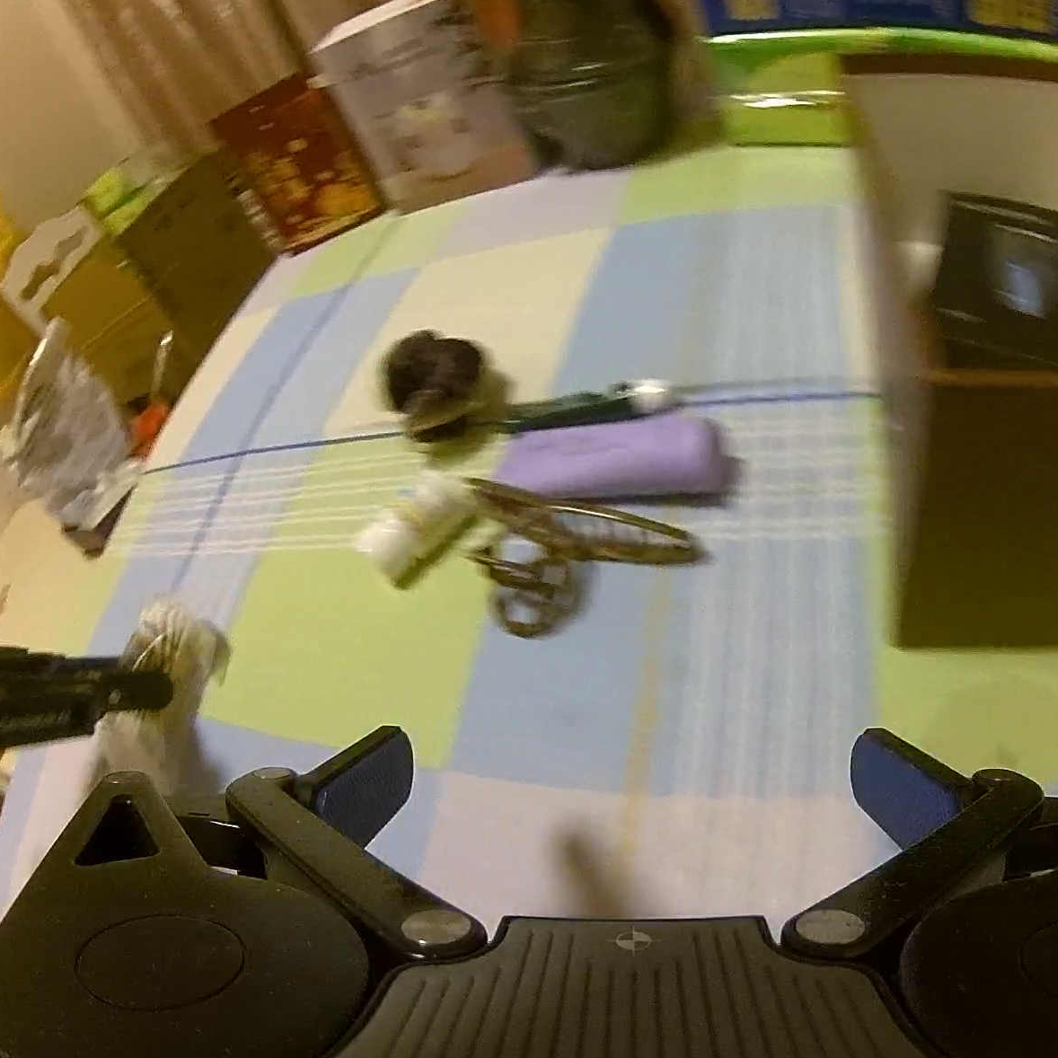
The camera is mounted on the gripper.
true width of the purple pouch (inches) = 1.2
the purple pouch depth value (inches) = 10.1
